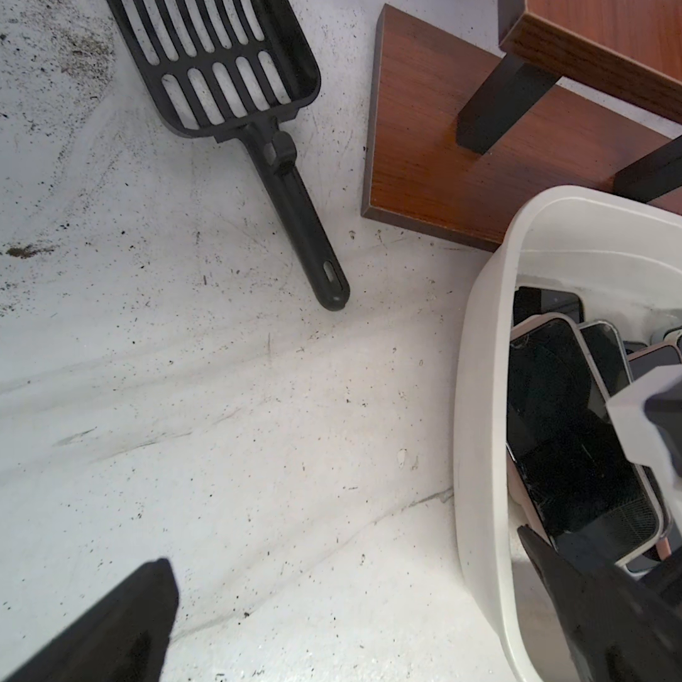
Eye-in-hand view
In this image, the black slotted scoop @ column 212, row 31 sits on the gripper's left.
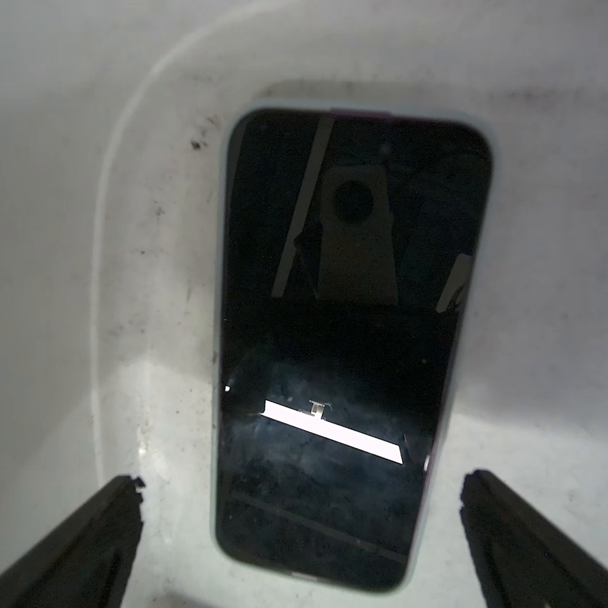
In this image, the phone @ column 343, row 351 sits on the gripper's right.
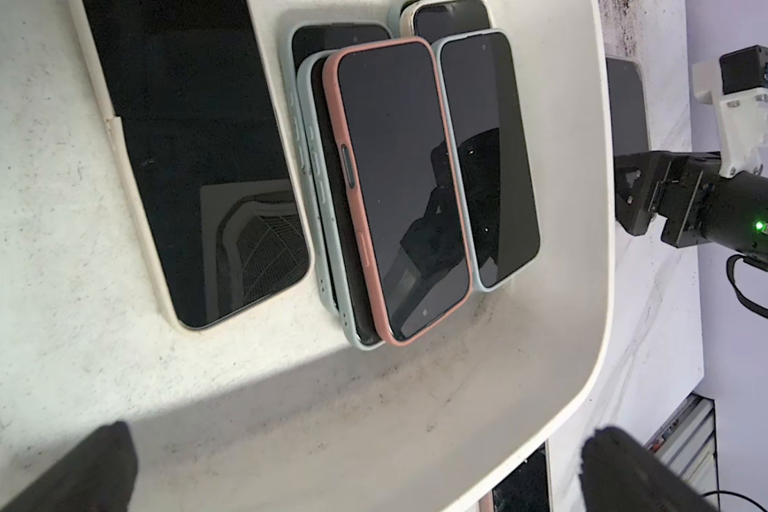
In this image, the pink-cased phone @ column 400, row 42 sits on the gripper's right.
